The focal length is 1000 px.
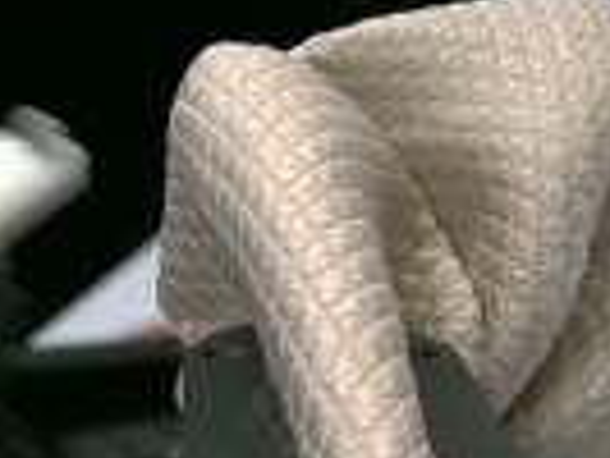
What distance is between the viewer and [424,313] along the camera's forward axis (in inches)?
4.47

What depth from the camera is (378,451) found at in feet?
0.252

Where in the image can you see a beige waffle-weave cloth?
(479, 336)

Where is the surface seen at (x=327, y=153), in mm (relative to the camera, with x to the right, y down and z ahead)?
(2, -7, 95)

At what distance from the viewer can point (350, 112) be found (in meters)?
0.102

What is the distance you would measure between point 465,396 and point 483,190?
2.8 cm

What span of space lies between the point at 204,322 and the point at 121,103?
0.956 meters

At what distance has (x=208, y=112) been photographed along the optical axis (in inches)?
4.04

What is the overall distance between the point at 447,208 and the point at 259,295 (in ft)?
0.106

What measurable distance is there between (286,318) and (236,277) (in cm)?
1.5

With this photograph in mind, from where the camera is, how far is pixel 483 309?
0.114 metres

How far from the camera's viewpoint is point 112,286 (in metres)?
0.534

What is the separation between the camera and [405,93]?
12.0 cm

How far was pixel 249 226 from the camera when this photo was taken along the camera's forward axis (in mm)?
94

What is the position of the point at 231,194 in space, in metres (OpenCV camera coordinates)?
(-0.007, -0.003, 0.097)
